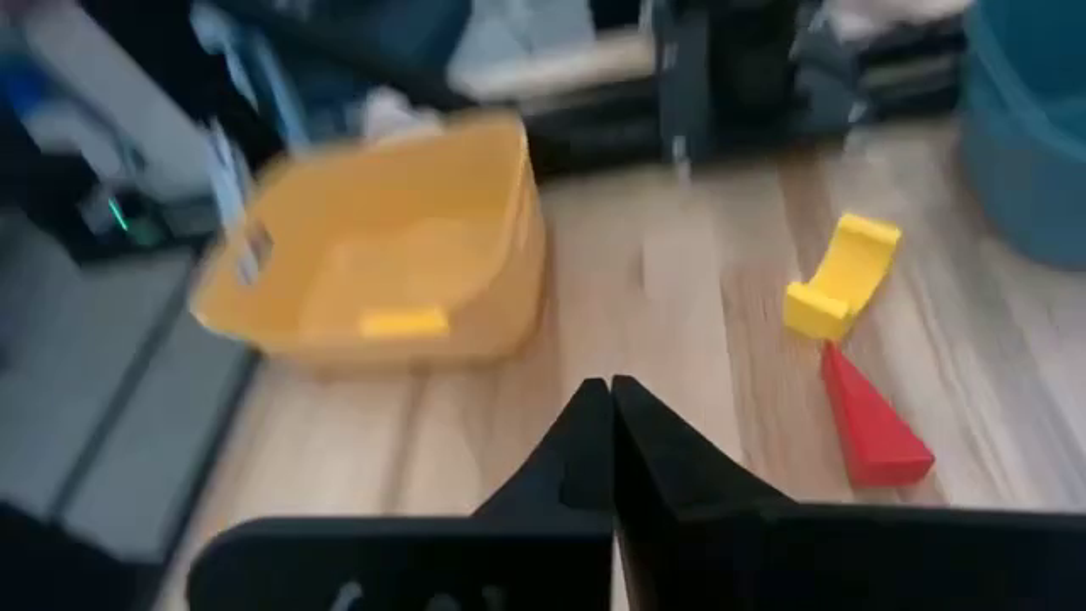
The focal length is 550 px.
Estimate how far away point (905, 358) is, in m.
0.26
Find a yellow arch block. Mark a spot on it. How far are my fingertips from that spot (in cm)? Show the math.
Where the fingertips would meet: at (600, 403), depth ≈ 10.9 cm
Yellow arch block: at (823, 302), depth ≈ 26.1 cm
Ahead = object depth - fingertip depth = 26.1 - 10.9 = 15.2 cm
Right of the fingertips ≈ 12.1 cm
Down from the fingertips ≈ -2.2 cm
Distance = √(ahead² + right² + down²) = √(15.2² + 12.1² + (-2.2)²) = 19.6 cm
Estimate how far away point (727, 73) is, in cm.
34.1
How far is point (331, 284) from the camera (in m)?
0.41
